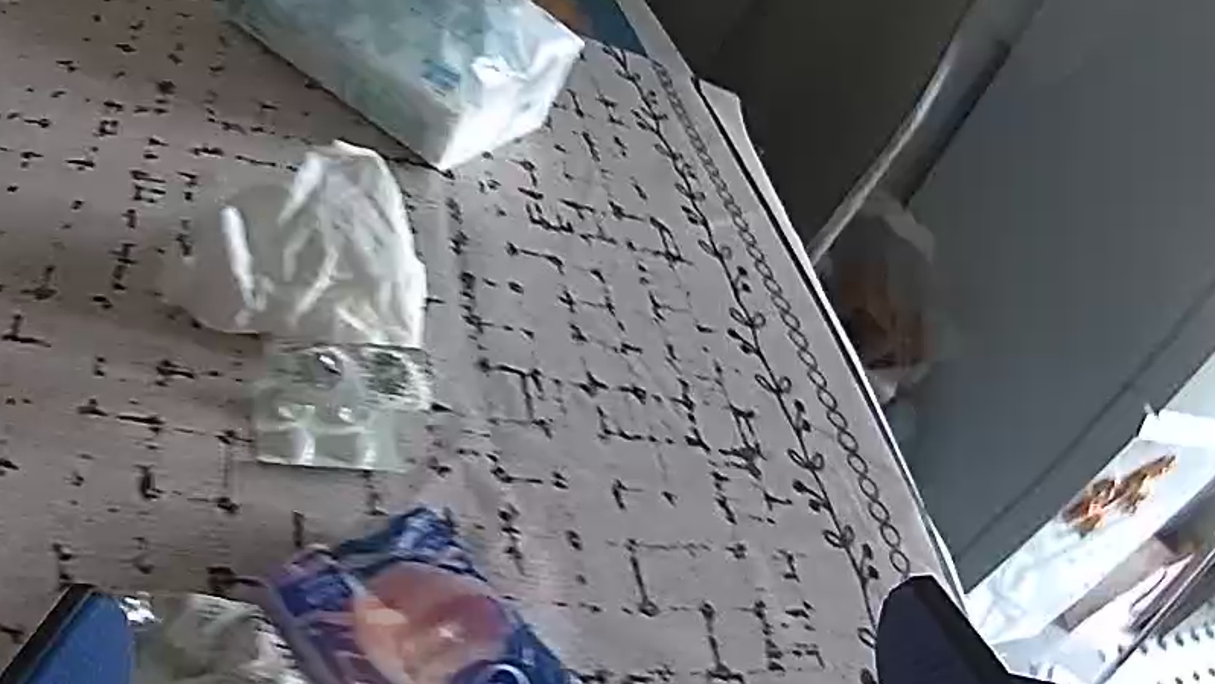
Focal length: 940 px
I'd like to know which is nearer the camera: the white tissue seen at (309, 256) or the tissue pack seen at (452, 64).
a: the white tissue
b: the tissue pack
a
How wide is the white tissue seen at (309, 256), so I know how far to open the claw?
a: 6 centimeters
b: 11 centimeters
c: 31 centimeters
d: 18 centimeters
a
